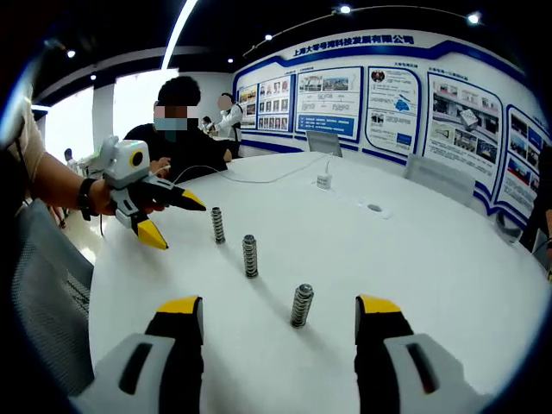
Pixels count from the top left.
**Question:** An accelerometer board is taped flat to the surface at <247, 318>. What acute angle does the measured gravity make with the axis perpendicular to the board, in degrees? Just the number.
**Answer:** 0

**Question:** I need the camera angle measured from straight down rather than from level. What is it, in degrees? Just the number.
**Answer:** 65

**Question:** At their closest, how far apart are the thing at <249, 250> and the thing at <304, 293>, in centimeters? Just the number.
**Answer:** 7.5

